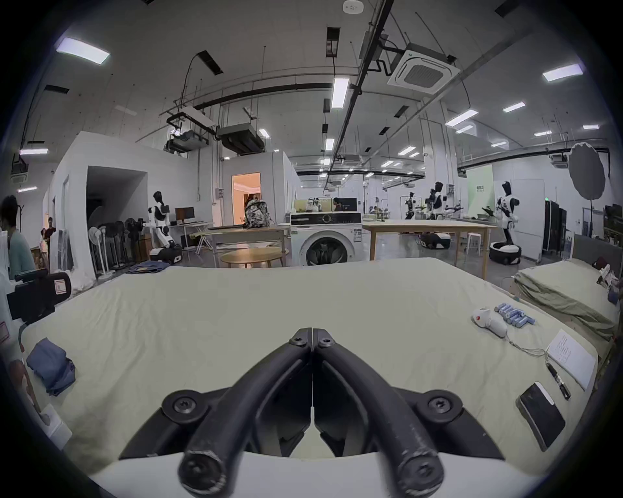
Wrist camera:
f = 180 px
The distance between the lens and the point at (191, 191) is 5.22 m.
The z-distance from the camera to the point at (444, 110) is 4.38 m.
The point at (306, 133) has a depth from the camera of 7.78 m.
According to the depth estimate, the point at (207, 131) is 4.43 m from the camera.
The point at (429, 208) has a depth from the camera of 4.47 m.
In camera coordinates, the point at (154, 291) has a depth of 0.60 m.
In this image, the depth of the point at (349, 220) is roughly 1.44 m.
